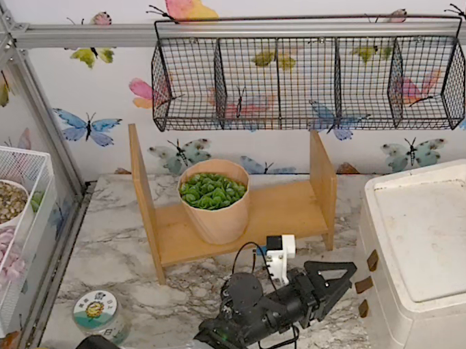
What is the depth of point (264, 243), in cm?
81.0
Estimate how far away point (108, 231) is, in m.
1.147
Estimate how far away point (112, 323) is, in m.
0.919
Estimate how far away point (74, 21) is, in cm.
95.5
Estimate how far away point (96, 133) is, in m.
1.161
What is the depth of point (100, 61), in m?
1.020
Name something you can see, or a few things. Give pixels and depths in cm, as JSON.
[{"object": "white plastic drawer unit", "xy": [445, 304], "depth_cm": 73.1}, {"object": "peach pot with greens", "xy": [214, 193], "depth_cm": 93.8}, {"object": "round green tin", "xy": [94, 310], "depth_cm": 92.1}]
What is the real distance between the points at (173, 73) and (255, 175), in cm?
35.8
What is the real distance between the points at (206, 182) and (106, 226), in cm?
35.0
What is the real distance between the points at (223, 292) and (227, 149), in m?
0.609
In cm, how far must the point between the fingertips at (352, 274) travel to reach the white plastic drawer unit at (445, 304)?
14.9
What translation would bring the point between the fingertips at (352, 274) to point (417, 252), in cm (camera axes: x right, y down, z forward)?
10.1, -3.5, 0.1
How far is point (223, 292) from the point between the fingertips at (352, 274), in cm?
22.4
